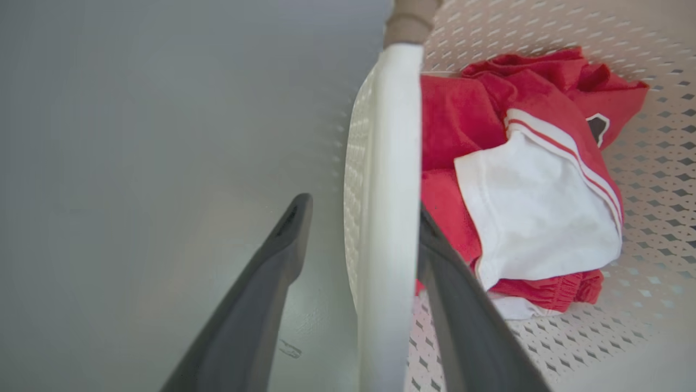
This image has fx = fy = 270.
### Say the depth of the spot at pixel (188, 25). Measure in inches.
6.6 in.

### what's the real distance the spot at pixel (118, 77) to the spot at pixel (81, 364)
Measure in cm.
21.0 cm.

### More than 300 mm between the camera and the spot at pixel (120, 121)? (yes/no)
No.

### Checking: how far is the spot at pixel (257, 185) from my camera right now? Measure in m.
0.198 m.

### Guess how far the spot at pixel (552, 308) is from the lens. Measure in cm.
17.9 cm.

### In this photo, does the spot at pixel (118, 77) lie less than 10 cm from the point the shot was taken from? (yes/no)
No.

